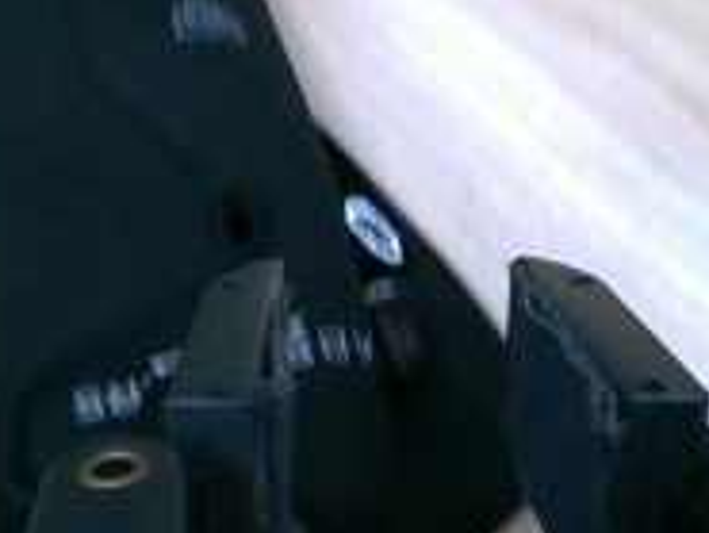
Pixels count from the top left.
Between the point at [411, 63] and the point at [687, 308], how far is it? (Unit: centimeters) 8.4 cm
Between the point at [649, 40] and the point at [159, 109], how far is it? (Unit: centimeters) 11.5 cm
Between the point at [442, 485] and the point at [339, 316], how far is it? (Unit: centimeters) 4.0 cm
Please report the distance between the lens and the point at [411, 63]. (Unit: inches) 7.9 in
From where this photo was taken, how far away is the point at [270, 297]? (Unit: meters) 0.091 m
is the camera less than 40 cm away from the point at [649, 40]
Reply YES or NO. YES
